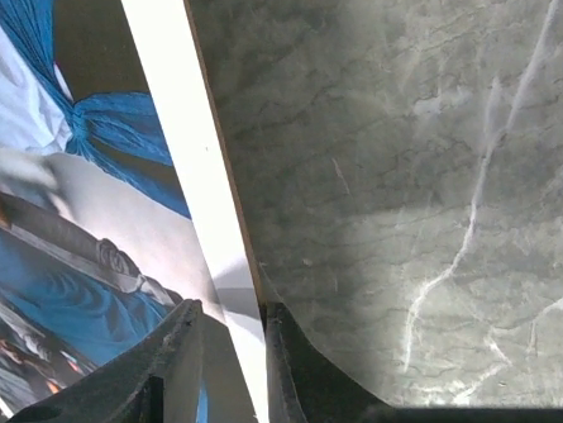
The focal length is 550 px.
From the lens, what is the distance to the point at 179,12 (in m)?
0.124

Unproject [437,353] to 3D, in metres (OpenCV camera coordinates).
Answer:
(0.051, 0.048, 0.183)

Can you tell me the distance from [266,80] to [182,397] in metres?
0.083

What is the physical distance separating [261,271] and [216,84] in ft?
0.229

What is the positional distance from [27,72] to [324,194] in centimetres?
10.0

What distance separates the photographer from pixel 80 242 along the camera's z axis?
8.50 inches

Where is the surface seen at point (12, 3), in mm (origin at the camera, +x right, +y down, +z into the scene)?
(-78, -60, 157)

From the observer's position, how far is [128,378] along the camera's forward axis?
3.39 inches

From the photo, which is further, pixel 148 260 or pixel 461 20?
pixel 148 260

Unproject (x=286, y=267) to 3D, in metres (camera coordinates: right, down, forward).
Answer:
(0.001, 0.019, 0.187)

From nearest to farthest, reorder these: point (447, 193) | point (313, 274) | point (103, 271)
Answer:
point (447, 193), point (313, 274), point (103, 271)

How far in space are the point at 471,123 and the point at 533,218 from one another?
0.099 feet

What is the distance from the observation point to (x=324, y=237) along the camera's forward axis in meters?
0.172

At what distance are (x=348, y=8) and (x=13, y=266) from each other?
0.205 meters

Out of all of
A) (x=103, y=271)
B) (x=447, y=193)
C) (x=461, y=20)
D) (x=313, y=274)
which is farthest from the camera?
(x=103, y=271)

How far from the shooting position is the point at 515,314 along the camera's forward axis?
161 millimetres

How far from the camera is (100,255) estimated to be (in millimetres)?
215

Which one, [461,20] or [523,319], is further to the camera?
[523,319]

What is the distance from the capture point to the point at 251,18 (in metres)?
0.138

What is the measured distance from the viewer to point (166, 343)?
104 millimetres

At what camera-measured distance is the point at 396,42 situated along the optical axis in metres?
0.127

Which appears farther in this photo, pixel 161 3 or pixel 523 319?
pixel 523 319

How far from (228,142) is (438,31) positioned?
0.221ft
